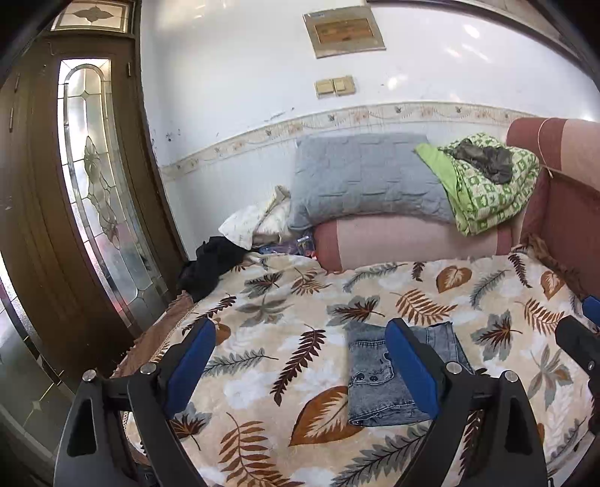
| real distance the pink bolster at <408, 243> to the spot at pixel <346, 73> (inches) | 31 |
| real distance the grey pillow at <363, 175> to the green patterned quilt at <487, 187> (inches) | 17 |
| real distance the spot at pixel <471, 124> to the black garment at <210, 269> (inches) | 51 |
